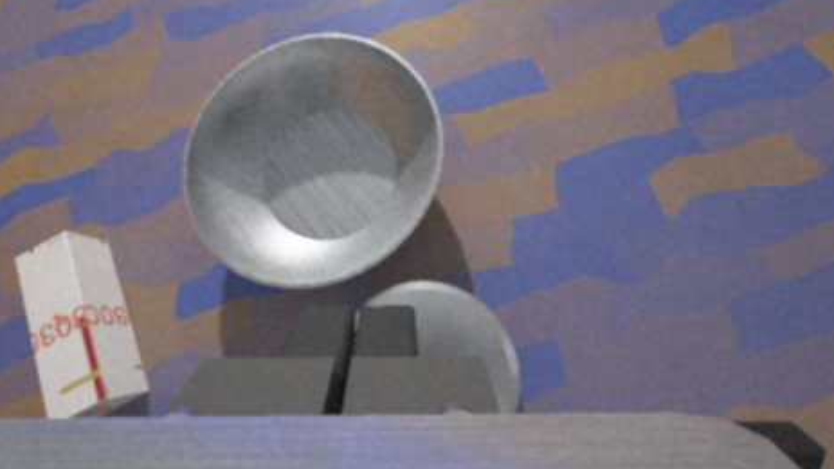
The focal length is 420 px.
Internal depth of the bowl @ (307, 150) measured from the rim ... 34 millimetres
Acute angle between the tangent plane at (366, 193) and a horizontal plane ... 0°
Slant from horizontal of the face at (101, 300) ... 90°
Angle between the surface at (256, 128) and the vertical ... 47°
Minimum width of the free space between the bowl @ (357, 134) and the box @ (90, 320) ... 76 millimetres
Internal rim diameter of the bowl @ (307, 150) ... 139 millimetres
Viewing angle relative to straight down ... 14°
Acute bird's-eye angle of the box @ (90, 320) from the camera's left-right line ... 63°
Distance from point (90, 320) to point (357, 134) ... 179 millimetres
